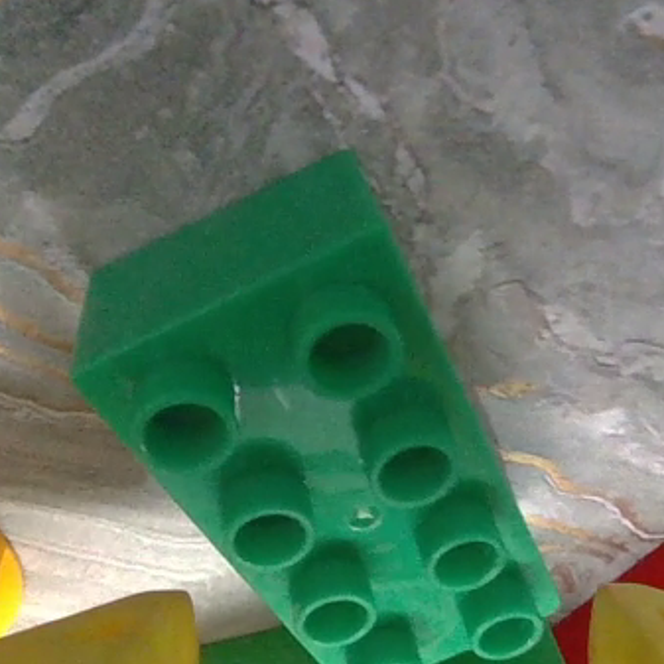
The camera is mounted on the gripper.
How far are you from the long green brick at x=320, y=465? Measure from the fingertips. Approximately 26 mm.
